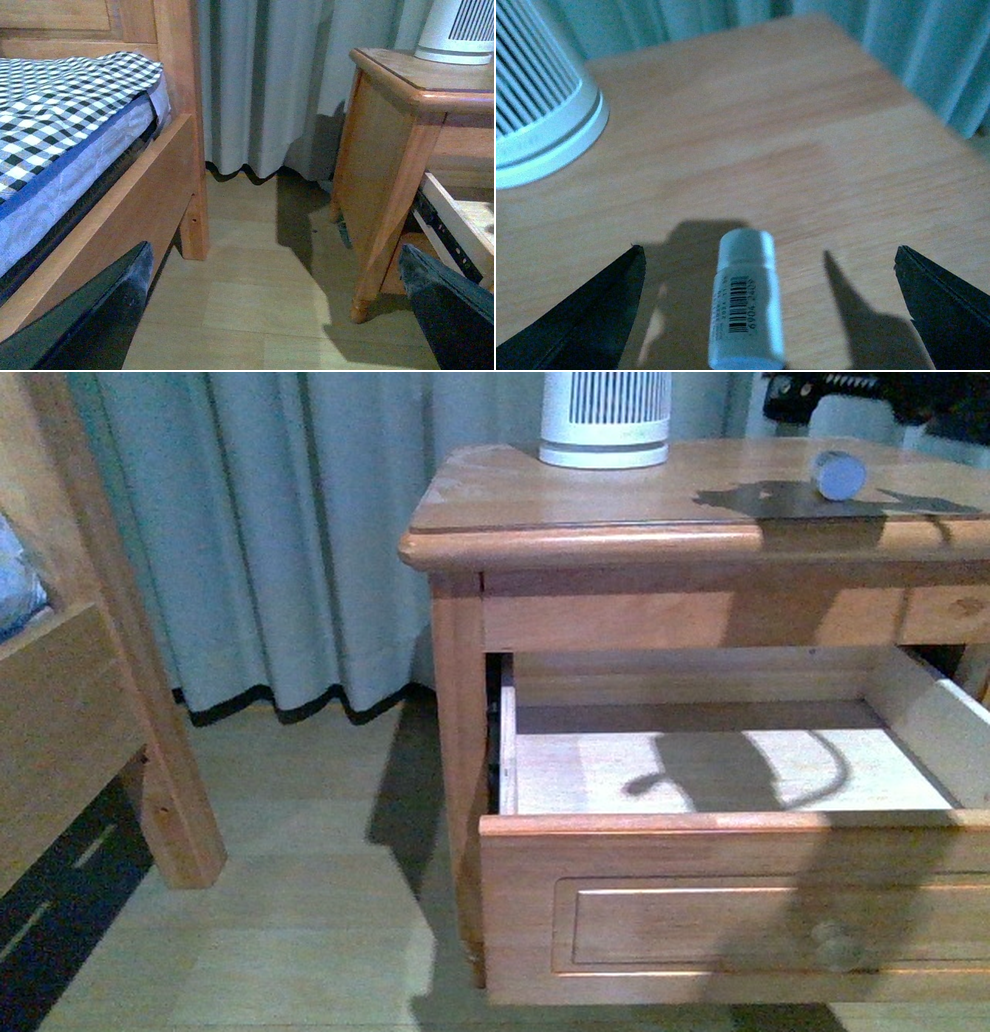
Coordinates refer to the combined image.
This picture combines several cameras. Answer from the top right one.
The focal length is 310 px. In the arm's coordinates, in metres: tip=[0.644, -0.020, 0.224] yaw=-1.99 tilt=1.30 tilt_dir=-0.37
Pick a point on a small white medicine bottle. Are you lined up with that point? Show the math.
Small white medicine bottle: at (744, 309)
Going straight down, the gripper lands at: (779, 320)
Offset right in the image ~ -0.010 m
Offset up in the image ~ -0.010 m, ignoring height (the point only appears above the landing spot because of the viewpoint)
Image right, in the arm's axes = (cos(yaw), sin(yaw)) = (cos(-1.99), sin(-1.99)) = (-0.407, -0.913)
Image up, in the arm's axes = (-sin(yaw), cos(yaw)) = (0.913, -0.407)
Move = offset right * image right + offset up * image up = -0.010 * (-0.407, -0.913) + (-0.010) * (0.913, -0.407) = (-0.005, 0.013) m
New position = tip + move = (0.644, -0.020) + (-0.005, 0.013) = (0.639, -0.007) m
Length of the move = sqrt((-0.005)**2 + 0.013**2) = 0.014 m
Lined up (within 0.02 m)? 0.014 < 0.02, so yes
